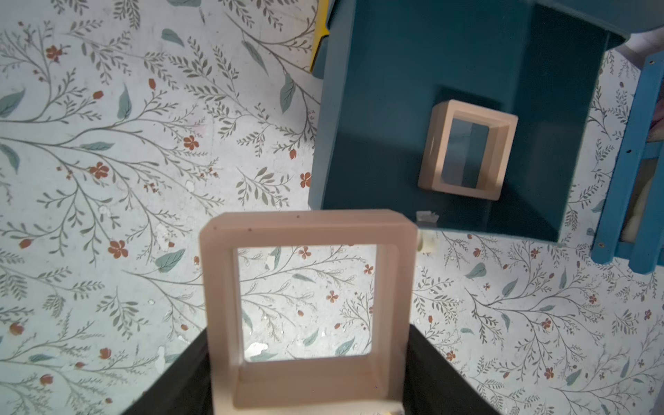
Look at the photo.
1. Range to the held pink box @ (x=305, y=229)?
About 2.5 in.
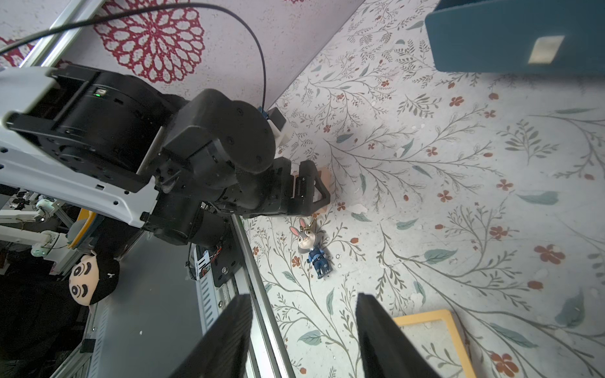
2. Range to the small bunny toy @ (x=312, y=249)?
About 12.2 in.
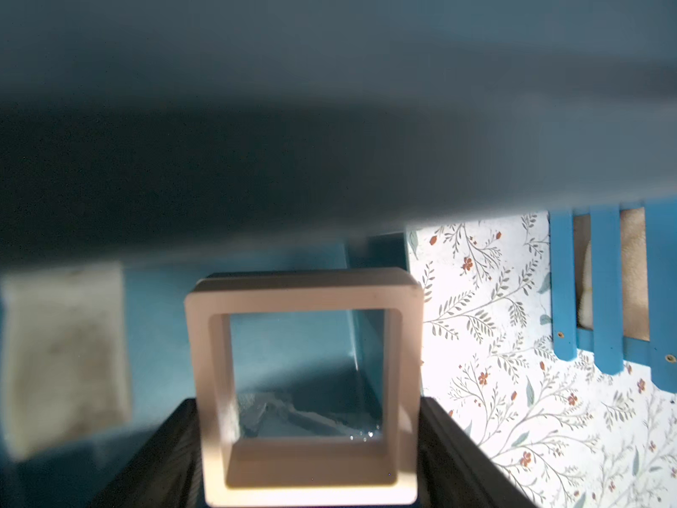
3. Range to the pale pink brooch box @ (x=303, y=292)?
About 3.3 in.
